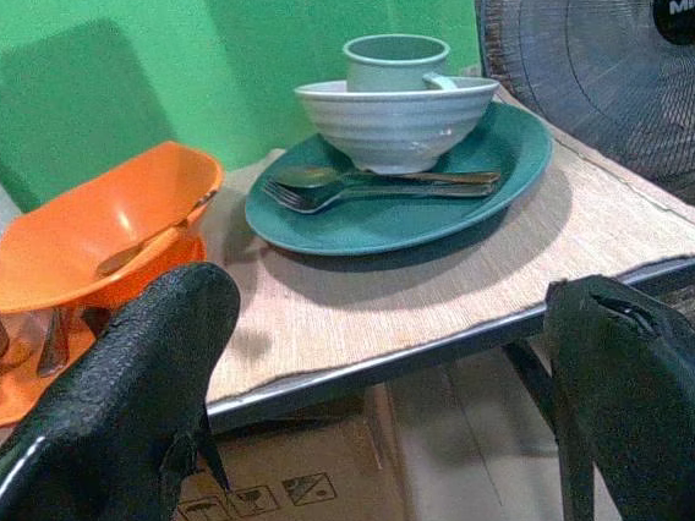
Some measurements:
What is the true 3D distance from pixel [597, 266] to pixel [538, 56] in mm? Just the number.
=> 409
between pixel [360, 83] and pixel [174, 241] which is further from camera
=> pixel [360, 83]
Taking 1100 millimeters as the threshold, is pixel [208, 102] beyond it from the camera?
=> No.
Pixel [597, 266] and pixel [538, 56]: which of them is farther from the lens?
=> pixel [538, 56]
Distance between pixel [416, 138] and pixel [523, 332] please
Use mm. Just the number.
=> 147
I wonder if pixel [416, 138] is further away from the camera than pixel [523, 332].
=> Yes.
